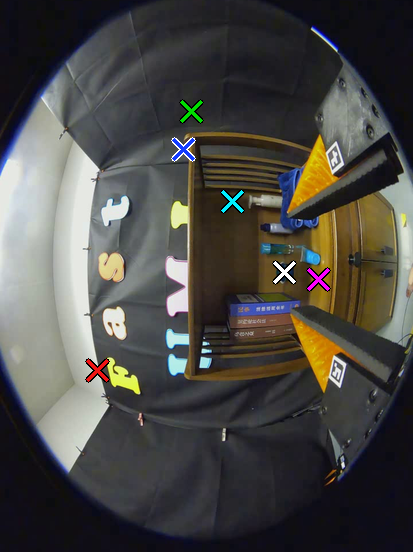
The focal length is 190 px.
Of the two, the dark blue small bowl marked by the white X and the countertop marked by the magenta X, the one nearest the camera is the countertop.
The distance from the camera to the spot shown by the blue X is 104 centimeters.
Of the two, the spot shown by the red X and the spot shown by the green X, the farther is the spot shown by the red X.
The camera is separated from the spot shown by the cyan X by 70 centimeters.
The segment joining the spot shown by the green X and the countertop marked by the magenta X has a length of 102 centimeters.
